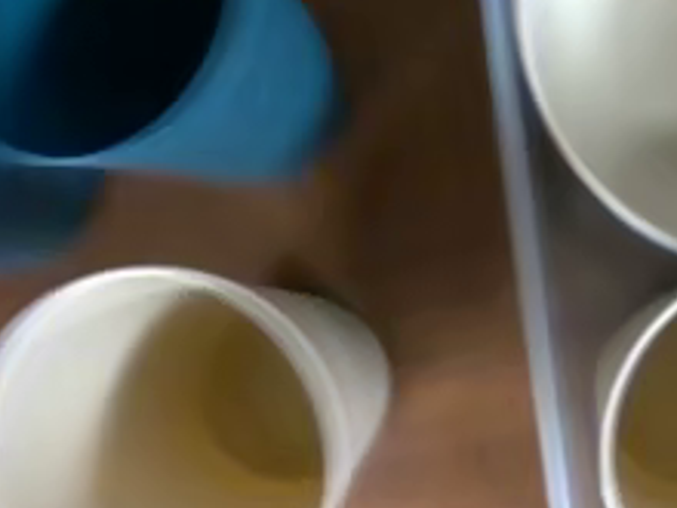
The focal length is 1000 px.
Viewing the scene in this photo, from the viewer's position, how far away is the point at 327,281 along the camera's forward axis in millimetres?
407

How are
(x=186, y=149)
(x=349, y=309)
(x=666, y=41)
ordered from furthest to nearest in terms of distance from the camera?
(x=349, y=309)
(x=666, y=41)
(x=186, y=149)

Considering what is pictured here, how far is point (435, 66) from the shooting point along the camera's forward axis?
401 millimetres

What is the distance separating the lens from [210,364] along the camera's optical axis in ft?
1.327

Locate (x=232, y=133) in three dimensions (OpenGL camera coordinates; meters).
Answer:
(-0.027, 0.032, -0.285)

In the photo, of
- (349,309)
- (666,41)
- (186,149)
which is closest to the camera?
(186,149)

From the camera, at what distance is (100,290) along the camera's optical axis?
0.834 feet

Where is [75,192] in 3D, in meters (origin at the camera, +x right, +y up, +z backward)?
(-0.100, 0.023, -0.415)

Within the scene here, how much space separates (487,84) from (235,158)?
4.87 inches

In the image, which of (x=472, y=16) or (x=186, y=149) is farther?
(x=472, y=16)

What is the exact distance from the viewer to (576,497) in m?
0.385

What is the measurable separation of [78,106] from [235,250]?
0.105 meters

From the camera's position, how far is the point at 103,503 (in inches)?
11.52

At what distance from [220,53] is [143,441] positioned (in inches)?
5.61

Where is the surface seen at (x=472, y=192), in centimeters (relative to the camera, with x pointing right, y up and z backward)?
(5.4, 2.4, -39.8)

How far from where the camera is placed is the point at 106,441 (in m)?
0.306

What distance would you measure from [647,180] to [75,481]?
20.5cm

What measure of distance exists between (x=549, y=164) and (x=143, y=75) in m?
0.154

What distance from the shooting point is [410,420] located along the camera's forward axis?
0.400m

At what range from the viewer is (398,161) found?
404mm
